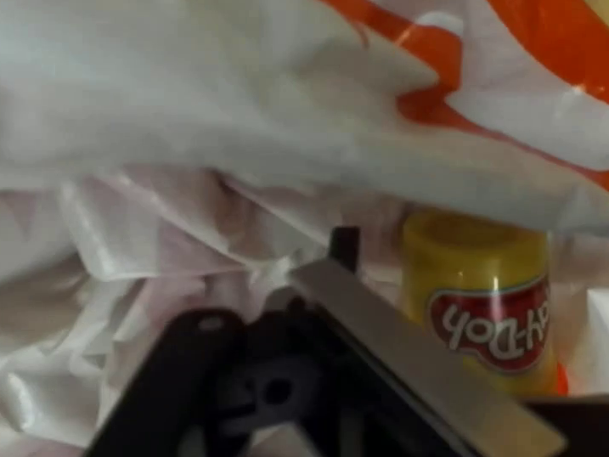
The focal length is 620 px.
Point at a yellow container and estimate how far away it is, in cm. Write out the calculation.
Location: (477, 299)
Edge pixels: (402, 302), (549, 302)
Size in pixels = 549 - 402 = 147 px
Real size ≈ 3.8 cm
Distance = focal length × real size / size in pixels = 620 × 3.8 / 147 = 16.0 cm
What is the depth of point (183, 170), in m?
0.142
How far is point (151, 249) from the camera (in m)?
0.147
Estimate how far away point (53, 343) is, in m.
0.144
